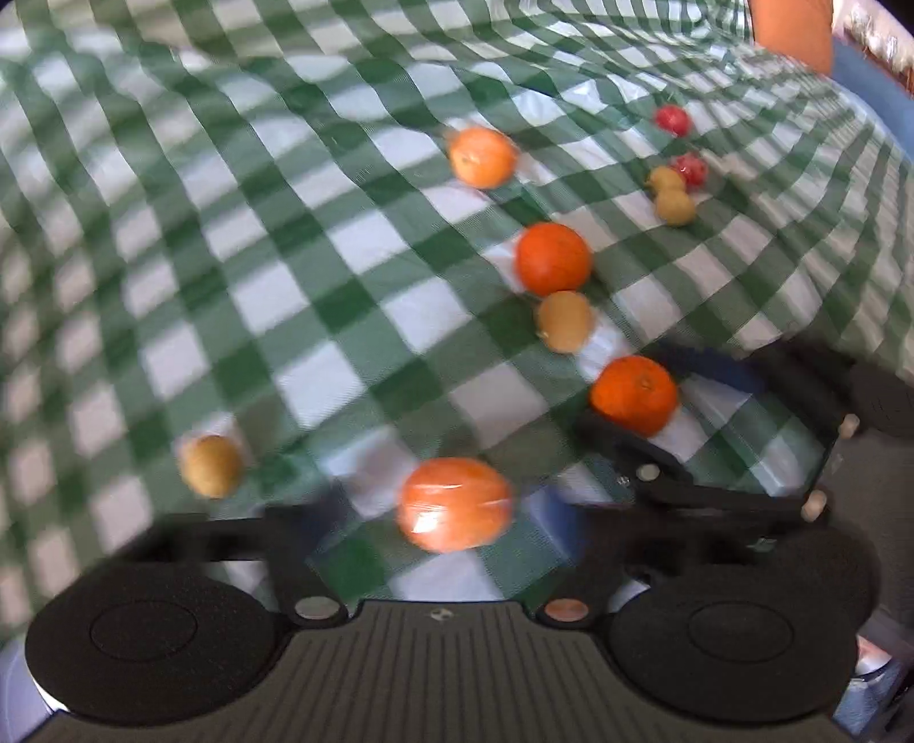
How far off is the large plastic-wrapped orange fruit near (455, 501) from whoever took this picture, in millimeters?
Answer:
137 millimeters or so.
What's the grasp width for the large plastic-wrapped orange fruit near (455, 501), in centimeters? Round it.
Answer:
4 centimeters or so.
